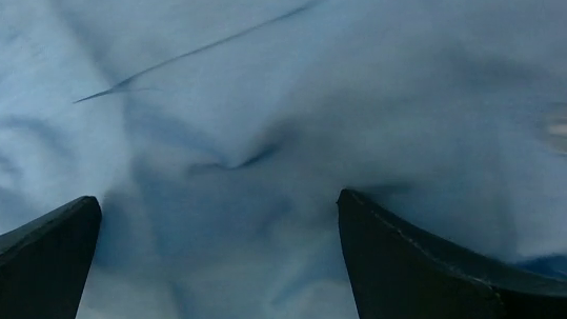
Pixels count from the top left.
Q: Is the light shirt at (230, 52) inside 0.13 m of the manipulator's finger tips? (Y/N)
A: Y
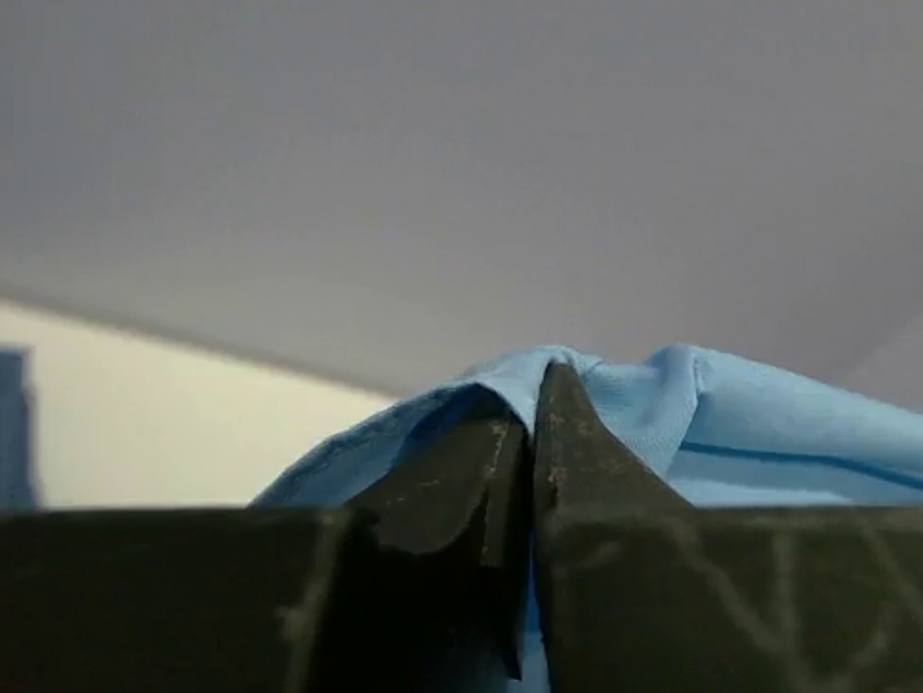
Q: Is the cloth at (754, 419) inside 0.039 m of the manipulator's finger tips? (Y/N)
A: N
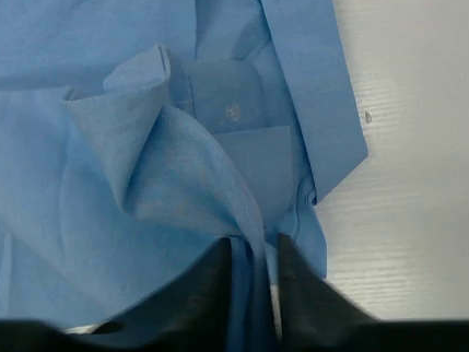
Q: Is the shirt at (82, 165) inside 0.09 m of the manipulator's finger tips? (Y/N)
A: N
